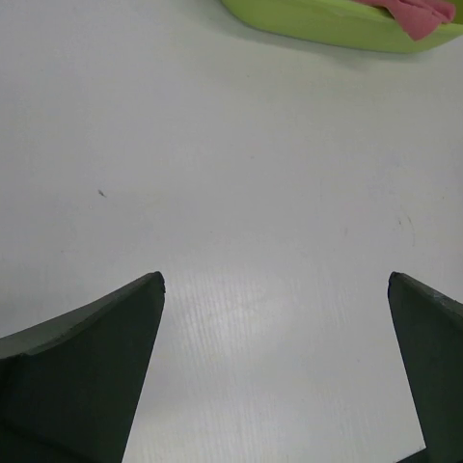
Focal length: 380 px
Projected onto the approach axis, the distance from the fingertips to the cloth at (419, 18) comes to 30.4cm.
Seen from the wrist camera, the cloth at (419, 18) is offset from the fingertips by 13.3cm to the right.
